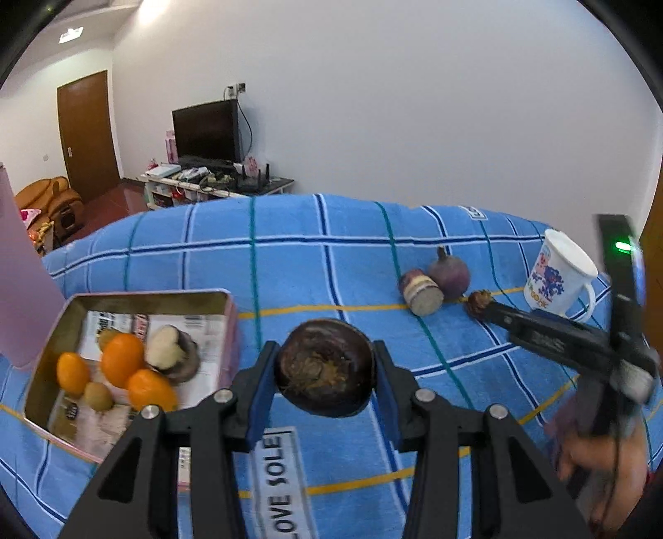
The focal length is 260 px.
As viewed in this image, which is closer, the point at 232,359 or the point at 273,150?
the point at 232,359

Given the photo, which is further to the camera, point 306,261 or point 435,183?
point 435,183

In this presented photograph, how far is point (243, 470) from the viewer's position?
13.2cm

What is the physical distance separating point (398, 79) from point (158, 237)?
1.21 meters

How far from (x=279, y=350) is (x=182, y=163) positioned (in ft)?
7.29

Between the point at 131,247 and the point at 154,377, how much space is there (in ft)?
0.59

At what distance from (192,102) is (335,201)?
2113 mm

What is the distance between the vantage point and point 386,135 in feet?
3.51

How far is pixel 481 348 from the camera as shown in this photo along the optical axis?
21.5cm

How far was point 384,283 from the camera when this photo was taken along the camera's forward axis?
274 millimetres

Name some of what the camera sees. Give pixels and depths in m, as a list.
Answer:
- dark brown round fruit (325, 367): 0.097 m
- pink tin tray (137, 297): 0.187 m
- small brown fruit (479, 301): 0.240 m
- blue cloth (332, 257): 0.273 m

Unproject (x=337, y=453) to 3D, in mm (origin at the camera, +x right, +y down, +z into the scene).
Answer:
(9, 114, 143)

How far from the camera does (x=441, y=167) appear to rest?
1.03 meters

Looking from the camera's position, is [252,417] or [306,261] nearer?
[252,417]

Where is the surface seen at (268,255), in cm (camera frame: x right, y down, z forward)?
(-6.0, -3.0, 26.2)

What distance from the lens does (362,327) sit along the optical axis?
23.1 cm

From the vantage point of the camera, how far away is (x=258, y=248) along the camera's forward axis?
0.26 m

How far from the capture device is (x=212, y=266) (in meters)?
0.25
